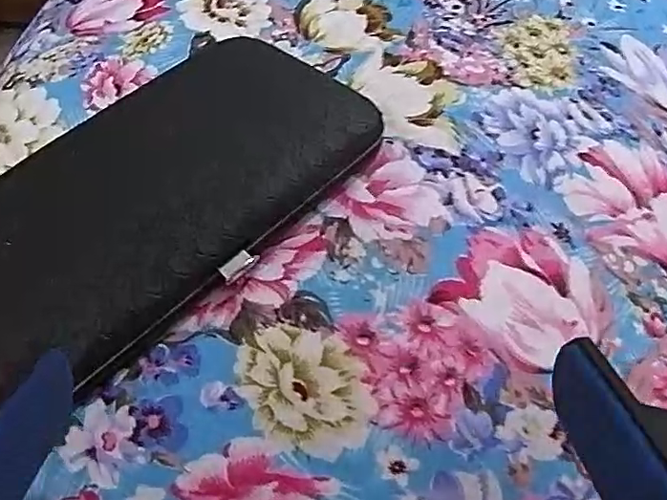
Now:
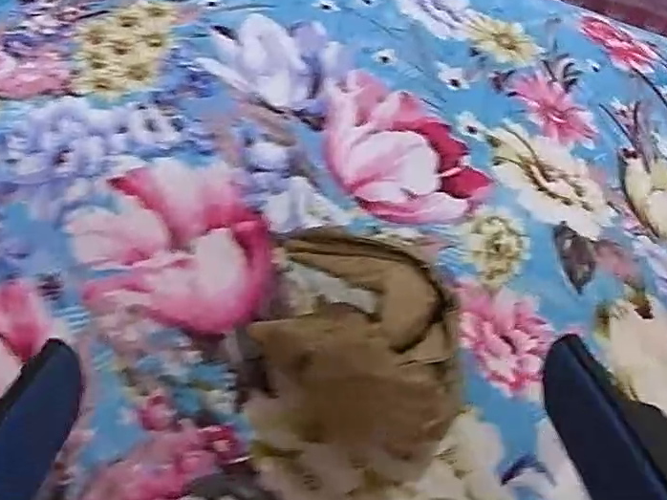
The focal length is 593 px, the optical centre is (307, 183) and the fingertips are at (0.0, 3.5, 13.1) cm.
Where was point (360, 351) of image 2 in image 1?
out of view
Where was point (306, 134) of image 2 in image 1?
out of view
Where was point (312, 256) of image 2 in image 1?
out of view
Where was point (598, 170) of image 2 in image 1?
out of view
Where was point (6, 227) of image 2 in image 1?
[505, 186]
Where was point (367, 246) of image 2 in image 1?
out of view
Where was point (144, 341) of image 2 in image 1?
[638, 272]
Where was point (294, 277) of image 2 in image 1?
out of view
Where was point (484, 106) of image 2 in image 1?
out of view
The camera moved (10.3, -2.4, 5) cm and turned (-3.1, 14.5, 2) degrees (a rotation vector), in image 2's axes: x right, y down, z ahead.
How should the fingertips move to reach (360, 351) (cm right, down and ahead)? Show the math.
In image 1: out of view, so can't triangulate
Depth ≈ 11.1 cm
Right of the camera = (x - centre x) · depth / focal length = (360 - 307) · 11.1 / 593 = 1.0 cm
Down from the camera = (y - centre y) · depth / focal length = (351 - 183) · 11.1 / 593 = 3.1 cm
Offset = (right, down, depth) - fingertips = (1.0, 3.1, 11.1) - (0.0, 3.5, 13.1) = (1.0, -0.4, -2.0) cm
Would closing now pinch that exact spot? yes
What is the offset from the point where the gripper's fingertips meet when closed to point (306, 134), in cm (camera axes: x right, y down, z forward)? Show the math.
In image 1: out of view, so can't triangulate
Depth ≈ 19.3 cm
Right of the camera = (x - centre x) · depth / focal length = (306 - 307) · 19.3 / 593 = 0.0 cm
Down from the camera = (y - centre y) · depth / focal length = (134 - 183) · 19.3 / 593 = -1.6 cm
Offset = (right, down, depth) - fingertips = (0.0, -1.6, 19.3) - (0.0, 3.5, 13.1) = (0.0, -5.1, 6.2) cm
Would closing now pinch that exact spot? no
